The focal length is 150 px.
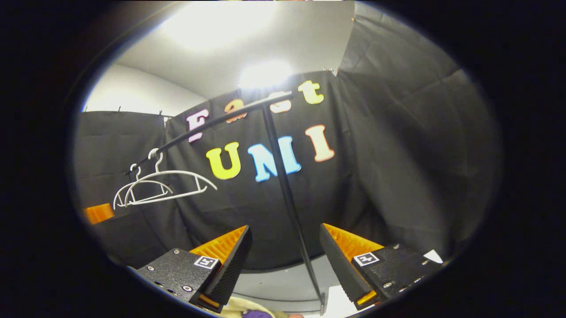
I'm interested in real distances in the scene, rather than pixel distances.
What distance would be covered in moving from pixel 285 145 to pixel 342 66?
91.4 cm

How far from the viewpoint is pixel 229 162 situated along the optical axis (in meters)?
1.20

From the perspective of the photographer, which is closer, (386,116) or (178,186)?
(386,116)

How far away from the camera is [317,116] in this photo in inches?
44.19

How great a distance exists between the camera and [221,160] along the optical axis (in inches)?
47.41

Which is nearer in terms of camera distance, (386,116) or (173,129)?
(386,116)

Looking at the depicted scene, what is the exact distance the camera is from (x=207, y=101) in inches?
48.92

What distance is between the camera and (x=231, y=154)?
3.910 ft

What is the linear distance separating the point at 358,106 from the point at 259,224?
4.209 ft

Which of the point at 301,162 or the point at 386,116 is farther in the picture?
the point at 301,162

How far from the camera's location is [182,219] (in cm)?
101.6

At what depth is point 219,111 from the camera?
1.22m

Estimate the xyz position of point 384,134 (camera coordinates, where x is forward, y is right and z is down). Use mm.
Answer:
(634, 563, -176)

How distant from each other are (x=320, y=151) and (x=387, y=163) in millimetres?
559

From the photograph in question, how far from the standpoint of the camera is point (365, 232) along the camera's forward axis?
944mm

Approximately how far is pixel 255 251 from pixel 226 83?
3644 mm

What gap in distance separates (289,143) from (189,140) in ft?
3.41

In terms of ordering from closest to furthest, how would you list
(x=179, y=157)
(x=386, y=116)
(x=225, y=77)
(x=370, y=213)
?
(x=386, y=116) < (x=370, y=213) < (x=179, y=157) < (x=225, y=77)

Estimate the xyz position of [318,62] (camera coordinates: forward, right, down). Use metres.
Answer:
(2.391, 0.799, -2.621)

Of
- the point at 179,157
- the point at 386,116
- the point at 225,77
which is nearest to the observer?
the point at 386,116

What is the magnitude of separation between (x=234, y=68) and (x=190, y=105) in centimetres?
127.0

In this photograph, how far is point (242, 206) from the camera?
1.09 m

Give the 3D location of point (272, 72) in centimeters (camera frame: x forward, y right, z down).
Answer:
(266.5, -26.0, -239.1)
